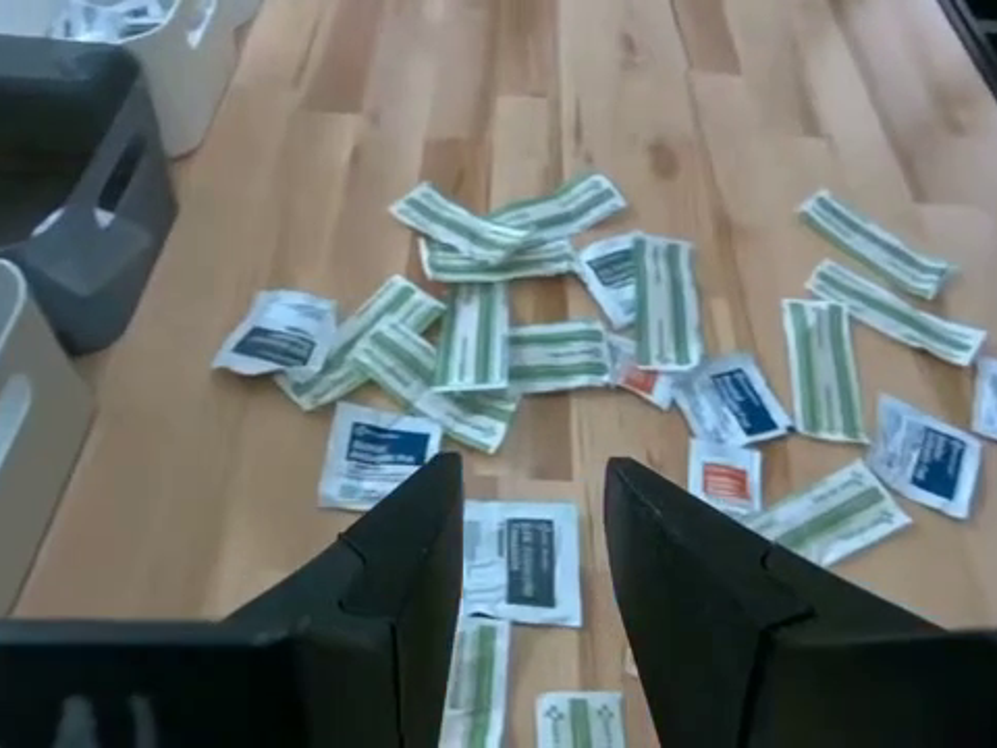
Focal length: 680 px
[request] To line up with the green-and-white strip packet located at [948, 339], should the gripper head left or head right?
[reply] Right.
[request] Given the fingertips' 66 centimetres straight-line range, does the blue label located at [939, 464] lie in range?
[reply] Yes.
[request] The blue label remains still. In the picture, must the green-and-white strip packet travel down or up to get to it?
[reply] Down.
